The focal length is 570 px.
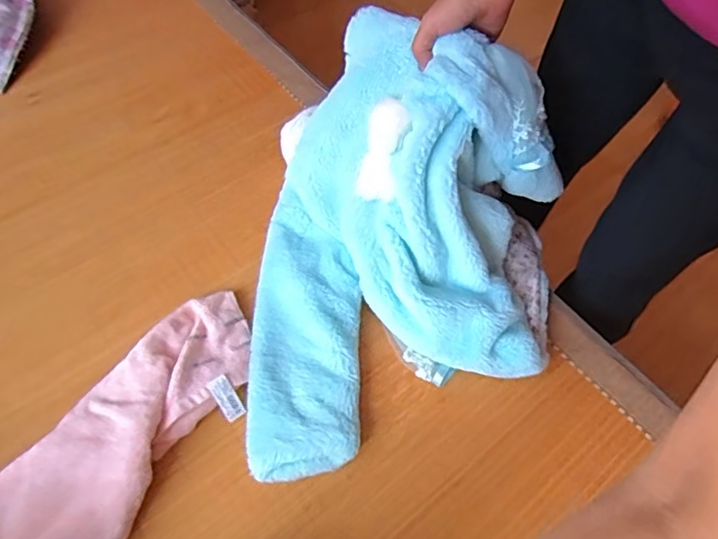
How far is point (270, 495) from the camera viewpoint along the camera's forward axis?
60.2 cm

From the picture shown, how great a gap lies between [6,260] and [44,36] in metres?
0.425

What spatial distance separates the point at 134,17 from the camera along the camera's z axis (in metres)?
1.013

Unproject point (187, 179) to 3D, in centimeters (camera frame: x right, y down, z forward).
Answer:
(-24.3, -13.1, 83.0)

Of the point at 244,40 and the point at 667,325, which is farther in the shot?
the point at 667,325

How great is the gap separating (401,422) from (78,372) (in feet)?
1.215

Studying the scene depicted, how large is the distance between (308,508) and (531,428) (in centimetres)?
25.7

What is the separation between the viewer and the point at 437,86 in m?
0.572

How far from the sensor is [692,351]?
1.220m

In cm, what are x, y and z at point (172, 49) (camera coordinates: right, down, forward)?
(-31.4, -37.7, 97.5)

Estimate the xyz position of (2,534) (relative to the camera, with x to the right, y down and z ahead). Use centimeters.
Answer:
(-33.2, 24.7, 57.3)

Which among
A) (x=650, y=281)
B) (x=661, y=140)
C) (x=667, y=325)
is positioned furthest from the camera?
(x=667, y=325)

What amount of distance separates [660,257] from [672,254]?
0.57 inches

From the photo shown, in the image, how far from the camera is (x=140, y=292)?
2.396ft

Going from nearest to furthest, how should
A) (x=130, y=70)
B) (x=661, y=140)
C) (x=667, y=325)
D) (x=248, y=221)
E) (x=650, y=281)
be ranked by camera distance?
1. (x=661, y=140)
2. (x=650, y=281)
3. (x=248, y=221)
4. (x=130, y=70)
5. (x=667, y=325)

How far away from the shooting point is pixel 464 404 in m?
0.654

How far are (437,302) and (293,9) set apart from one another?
146.5cm

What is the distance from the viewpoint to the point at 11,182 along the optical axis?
817 millimetres

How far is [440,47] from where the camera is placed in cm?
58.2

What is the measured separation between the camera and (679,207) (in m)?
0.557

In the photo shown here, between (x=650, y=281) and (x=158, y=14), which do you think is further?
(x=158, y=14)

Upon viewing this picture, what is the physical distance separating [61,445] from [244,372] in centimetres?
18.7

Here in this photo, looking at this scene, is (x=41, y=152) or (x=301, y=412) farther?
(x=41, y=152)
